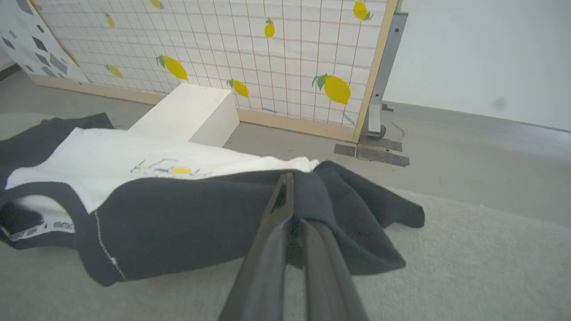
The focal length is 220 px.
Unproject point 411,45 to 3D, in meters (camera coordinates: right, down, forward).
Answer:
(0.401, -0.361, 0.685)

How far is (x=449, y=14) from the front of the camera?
59.6 centimetres

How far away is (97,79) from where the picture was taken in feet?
3.29

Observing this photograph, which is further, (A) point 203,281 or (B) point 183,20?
(B) point 183,20

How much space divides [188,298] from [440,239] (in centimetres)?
23.3

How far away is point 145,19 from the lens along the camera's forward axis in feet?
2.27

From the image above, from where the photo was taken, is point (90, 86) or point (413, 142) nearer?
point (413, 142)

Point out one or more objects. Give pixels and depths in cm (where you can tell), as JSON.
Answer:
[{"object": "lemon-print grid panel", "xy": [267, 58], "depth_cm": 66.6}, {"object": "white box", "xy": [191, 113], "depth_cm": 72.0}, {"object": "garment", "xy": [178, 219]}]

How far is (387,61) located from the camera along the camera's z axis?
2.364ft

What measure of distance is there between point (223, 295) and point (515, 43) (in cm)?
93.1

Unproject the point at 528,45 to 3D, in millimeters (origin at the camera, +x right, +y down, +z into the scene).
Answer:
(692, -324, 582)

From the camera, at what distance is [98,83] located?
3.358 ft

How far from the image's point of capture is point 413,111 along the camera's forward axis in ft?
2.77

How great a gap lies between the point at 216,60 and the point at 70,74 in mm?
888

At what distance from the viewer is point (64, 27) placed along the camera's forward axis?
0.82 meters

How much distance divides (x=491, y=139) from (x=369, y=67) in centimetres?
58.3

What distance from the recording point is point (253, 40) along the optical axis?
0.64m

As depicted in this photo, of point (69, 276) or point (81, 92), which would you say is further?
point (81, 92)
